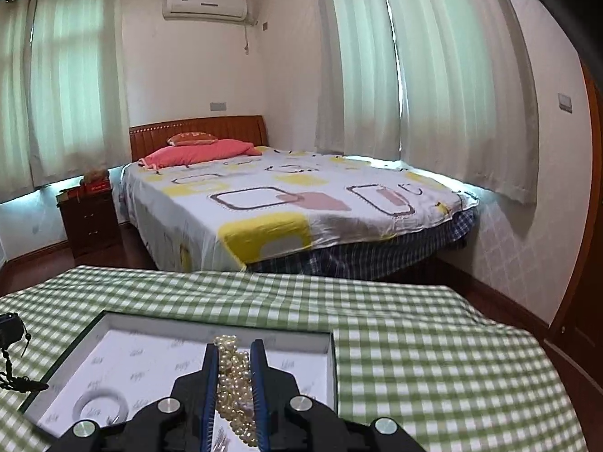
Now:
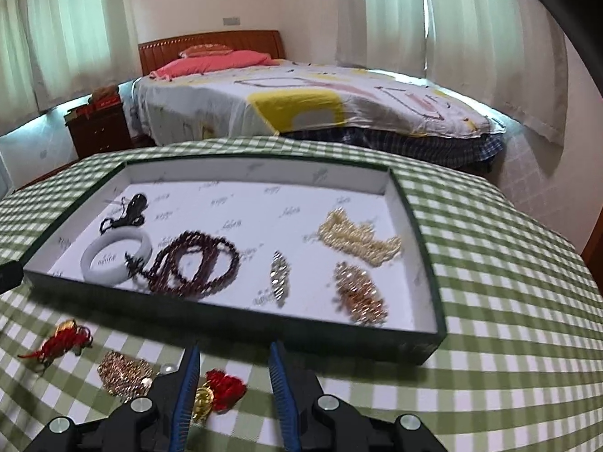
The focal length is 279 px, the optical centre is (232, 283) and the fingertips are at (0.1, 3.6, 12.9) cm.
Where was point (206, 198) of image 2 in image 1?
[172, 360]
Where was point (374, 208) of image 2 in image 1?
[316, 370]
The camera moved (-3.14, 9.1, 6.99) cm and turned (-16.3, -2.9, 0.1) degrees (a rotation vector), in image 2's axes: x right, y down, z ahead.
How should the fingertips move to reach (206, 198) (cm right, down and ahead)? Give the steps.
Same point in image 1: (172, 360)
Lens distortion: too large to triangulate
Depth by eye ≈ 28.9 cm
Right of the camera ≈ -2.7 cm
Down from the camera ≈ -9.2 cm
Offset = (right, down, depth) − fingertips = (-2.7, -9.2, 28.9) − (0.1, 3.6, 12.9) = (-2.8, -12.8, 16.0) cm
If I closed now, would that point be between the fingertips? no
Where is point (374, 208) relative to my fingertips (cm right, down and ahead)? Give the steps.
Same point in image 1: (316, 370)
Lens distortion: too large to triangulate
Depth by eye ≈ 24.8 cm
Right of the camera ≈ 14.4 cm
Down from the camera ≈ -7.6 cm
Offset = (right, down, depth) − fingertips = (14.4, -7.6, 24.8) − (0.1, 3.6, 12.9) = (14.3, -11.2, 11.9) cm
If I closed now, would that point be between the fingertips? no
